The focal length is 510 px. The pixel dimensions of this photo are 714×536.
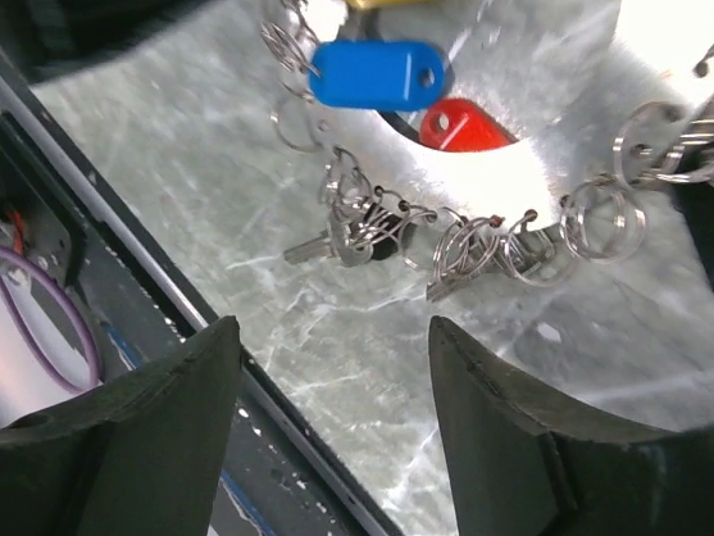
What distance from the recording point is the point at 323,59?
175 mm

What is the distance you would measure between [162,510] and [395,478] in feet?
0.54

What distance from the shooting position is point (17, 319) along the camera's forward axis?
0.43m

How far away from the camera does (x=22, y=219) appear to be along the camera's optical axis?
1.186ft

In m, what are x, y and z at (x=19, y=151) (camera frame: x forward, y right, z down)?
(0.350, -0.239, -0.082)

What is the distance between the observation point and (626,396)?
0.535 feet

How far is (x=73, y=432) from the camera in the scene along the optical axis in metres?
0.07

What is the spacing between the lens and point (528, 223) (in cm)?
16.3

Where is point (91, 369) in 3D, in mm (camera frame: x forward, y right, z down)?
(371, -198, 76)

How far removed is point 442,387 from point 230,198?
0.501 ft

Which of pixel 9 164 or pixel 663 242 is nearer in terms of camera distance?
pixel 663 242

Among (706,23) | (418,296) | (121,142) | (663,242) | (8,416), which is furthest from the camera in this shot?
(8,416)

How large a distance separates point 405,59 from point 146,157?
0.558 feet

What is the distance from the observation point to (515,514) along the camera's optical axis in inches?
2.89

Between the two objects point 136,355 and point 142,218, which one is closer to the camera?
point 142,218

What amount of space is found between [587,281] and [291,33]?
0.14 m

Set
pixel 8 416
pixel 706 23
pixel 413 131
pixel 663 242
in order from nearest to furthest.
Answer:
pixel 706 23
pixel 663 242
pixel 413 131
pixel 8 416

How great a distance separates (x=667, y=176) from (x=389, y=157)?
89 millimetres

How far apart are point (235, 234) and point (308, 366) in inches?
2.92

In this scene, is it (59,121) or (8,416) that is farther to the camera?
(8,416)

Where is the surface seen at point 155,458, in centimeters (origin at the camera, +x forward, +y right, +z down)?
(8.7, -3.5, 3.3)

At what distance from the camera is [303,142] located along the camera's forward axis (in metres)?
0.21

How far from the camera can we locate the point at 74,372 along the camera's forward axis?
408 millimetres
